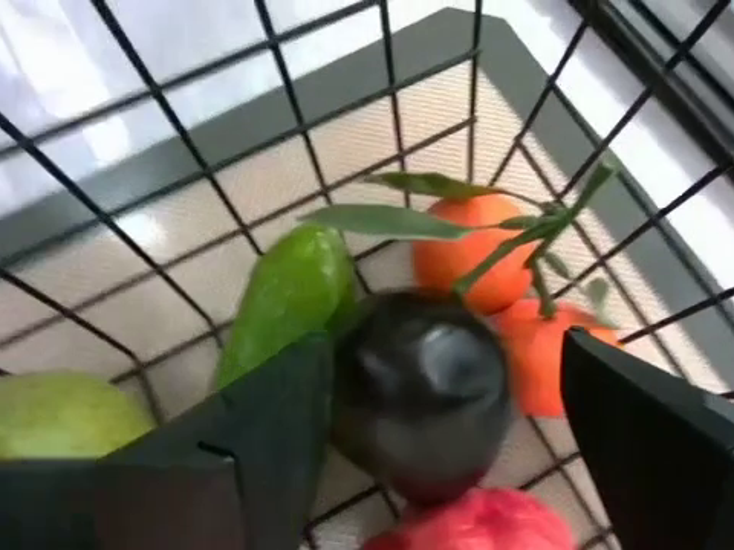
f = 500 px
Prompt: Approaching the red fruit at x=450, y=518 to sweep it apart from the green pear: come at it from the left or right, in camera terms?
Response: left

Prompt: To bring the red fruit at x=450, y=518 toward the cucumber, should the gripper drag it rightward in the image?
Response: no

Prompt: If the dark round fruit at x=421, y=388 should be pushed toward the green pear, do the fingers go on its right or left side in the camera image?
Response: right

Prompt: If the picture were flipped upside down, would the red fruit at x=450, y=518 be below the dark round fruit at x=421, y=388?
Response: no

